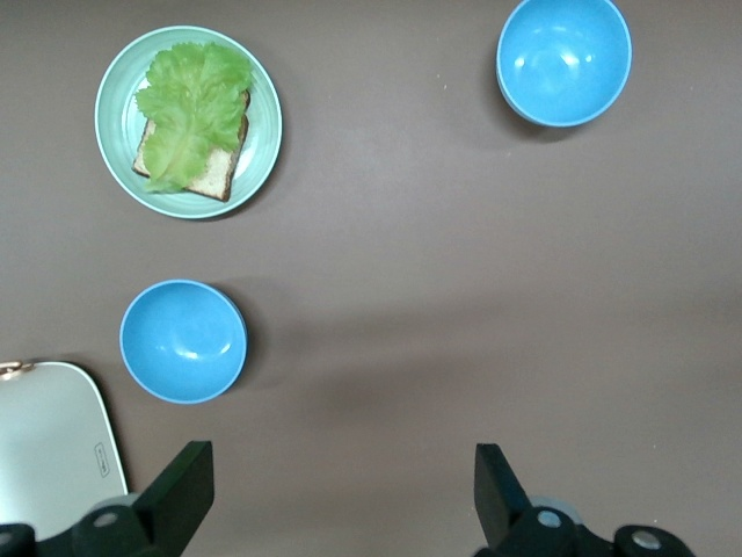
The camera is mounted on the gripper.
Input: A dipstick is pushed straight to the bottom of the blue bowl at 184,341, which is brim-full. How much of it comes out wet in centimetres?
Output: 4.1
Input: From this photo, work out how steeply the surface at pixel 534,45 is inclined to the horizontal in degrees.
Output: 18
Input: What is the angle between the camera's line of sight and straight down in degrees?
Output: 6
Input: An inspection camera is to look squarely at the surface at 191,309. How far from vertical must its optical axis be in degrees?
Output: 23
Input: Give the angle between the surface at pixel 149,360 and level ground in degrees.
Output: 58
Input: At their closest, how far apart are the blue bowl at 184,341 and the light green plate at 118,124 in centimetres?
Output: 6.6
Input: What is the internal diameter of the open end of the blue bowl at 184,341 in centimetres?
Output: 12.4
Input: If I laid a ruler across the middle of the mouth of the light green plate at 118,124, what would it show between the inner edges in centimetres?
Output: 18.8
